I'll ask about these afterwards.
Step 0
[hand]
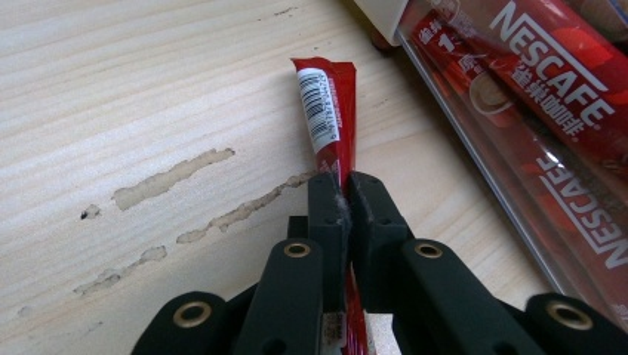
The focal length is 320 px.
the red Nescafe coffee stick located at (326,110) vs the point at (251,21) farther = The point at (251,21).
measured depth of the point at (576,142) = 85 mm.
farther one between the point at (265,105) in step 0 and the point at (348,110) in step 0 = The point at (265,105) in step 0.
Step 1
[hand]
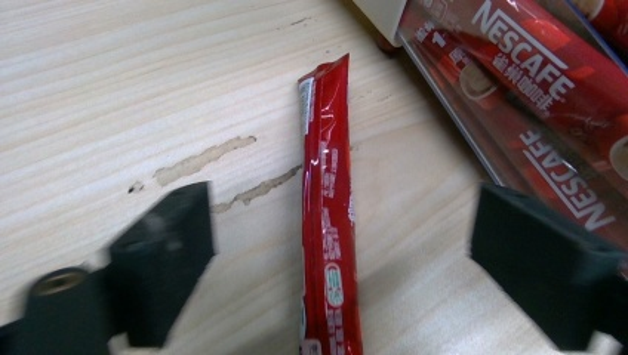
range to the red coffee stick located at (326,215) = 117 mm.
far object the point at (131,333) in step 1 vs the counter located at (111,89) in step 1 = The counter located at (111,89) in step 1.
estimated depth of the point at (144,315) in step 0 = 101 mm.
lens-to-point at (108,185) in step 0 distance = 114 mm.
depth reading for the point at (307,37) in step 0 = 150 mm.
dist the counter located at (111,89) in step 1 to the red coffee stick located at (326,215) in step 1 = 118 mm.
